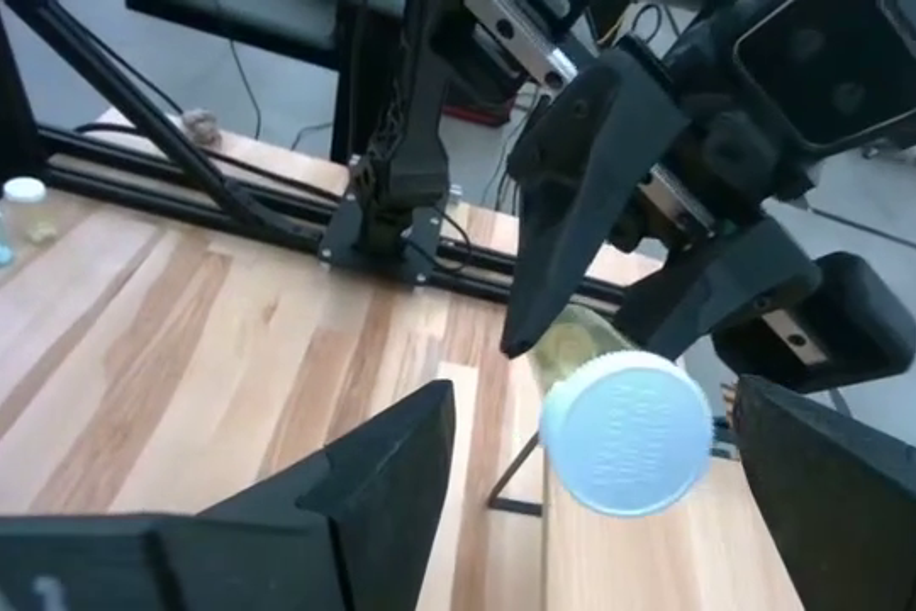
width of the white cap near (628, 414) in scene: 2.8 cm.
